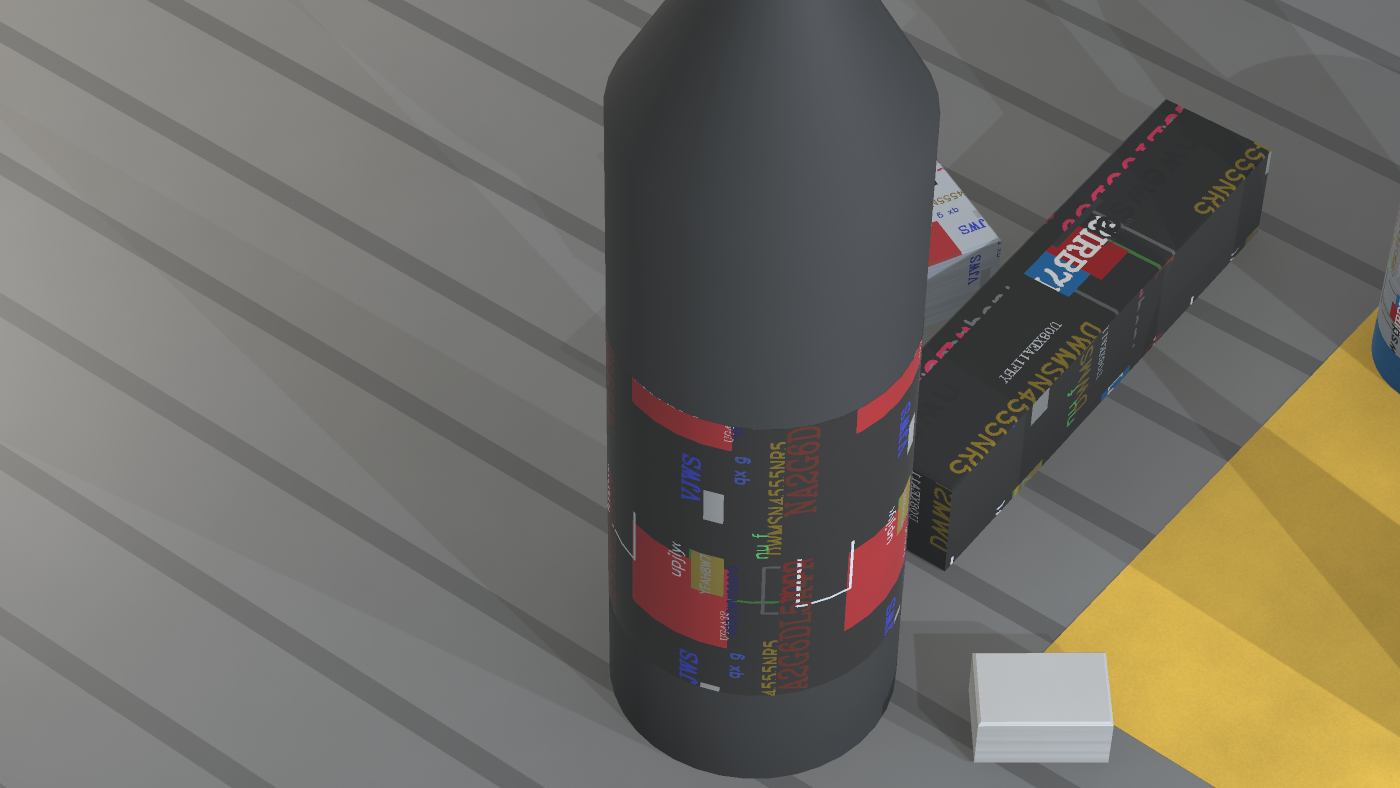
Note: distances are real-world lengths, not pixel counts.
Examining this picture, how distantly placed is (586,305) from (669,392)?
24.8 cm

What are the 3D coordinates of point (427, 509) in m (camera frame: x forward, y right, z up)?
(1.189, -0.086, -0.037)

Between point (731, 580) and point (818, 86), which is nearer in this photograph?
point (818, 86)

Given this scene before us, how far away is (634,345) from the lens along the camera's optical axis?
1.007 meters

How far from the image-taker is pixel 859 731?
3.685 ft

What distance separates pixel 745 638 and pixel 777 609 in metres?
0.016

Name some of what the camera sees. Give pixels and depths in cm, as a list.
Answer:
- block (1040, 707): 111.3 cm

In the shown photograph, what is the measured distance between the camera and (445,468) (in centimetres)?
120.1

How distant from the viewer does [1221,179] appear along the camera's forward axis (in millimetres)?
1238

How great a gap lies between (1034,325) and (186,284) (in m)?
0.286

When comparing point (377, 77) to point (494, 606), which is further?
point (377, 77)

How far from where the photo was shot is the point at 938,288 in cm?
123.3

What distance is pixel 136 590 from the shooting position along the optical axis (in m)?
1.165

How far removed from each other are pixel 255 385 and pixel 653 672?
0.200 m

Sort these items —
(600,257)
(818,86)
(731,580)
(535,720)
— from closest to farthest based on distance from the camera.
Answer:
1. (818,86)
2. (731,580)
3. (535,720)
4. (600,257)

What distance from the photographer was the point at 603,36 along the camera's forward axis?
1.343 metres

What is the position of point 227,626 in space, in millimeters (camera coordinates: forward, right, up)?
(1156, -146, -72)

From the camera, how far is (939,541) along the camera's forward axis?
116.5 centimetres
